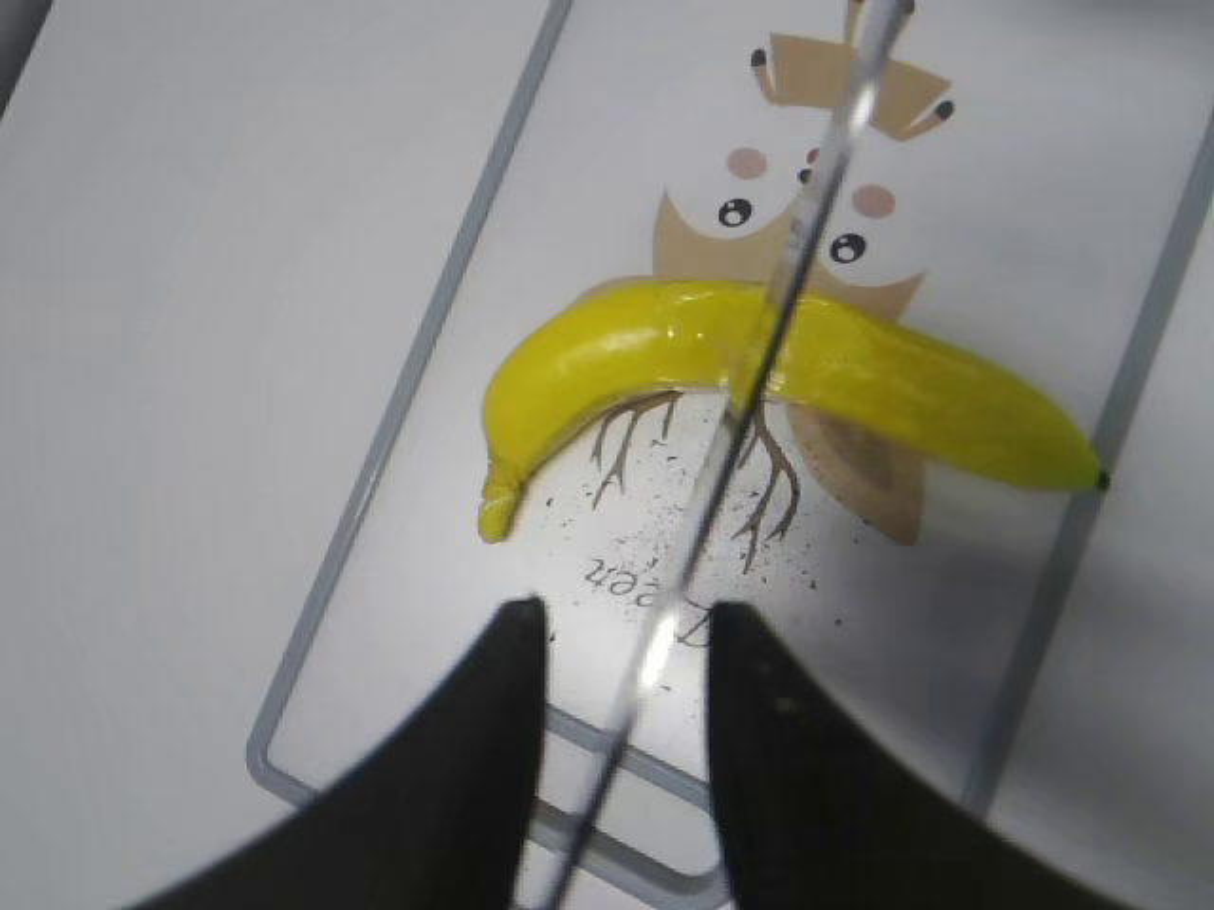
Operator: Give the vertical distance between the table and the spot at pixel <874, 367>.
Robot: Roughly 3.6 centimetres
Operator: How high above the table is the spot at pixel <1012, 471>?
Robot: Roughly 3.0 centimetres
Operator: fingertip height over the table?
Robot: Roughly 18.7 centimetres
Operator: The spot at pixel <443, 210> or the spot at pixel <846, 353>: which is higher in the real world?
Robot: The spot at pixel <846, 353>
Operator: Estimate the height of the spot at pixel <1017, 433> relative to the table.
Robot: Roughly 3.4 centimetres
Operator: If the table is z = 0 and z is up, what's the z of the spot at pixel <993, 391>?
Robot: Roughly 3.5 centimetres
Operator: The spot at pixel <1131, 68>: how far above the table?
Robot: Roughly 0.0 centimetres
